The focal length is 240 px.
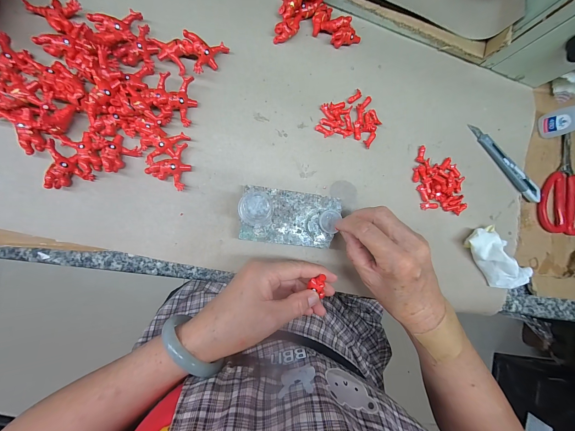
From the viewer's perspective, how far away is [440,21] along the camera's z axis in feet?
1.044

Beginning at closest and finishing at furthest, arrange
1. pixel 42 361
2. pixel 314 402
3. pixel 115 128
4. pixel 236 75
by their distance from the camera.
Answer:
1. pixel 314 402
2. pixel 115 128
3. pixel 236 75
4. pixel 42 361

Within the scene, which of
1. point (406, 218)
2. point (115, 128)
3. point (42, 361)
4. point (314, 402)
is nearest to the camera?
point (314, 402)

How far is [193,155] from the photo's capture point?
270 millimetres

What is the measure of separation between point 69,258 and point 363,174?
345 mm

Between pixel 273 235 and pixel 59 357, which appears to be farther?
pixel 59 357

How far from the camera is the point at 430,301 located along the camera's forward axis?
0.231 metres

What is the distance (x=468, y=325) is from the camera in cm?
127.4

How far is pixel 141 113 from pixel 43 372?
1410 mm

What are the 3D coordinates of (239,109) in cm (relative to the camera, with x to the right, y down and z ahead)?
(-5.6, -12.3, 28.3)

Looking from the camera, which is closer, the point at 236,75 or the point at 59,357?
the point at 236,75

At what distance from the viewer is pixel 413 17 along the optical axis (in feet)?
1.027

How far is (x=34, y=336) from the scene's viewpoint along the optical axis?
100.7cm

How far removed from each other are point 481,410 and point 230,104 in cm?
42.5

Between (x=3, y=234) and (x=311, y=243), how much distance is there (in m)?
0.313

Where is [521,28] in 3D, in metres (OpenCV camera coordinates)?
(0.282, -0.225, 0.293)

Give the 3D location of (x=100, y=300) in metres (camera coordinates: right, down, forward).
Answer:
(-0.937, 0.426, 1.223)

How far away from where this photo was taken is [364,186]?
0.311m

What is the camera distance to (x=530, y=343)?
1.266 m

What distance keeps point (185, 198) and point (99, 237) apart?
96 mm

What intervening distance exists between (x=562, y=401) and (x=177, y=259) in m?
1.588

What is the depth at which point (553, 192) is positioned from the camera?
1.160 ft

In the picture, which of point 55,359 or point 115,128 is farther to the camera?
point 55,359
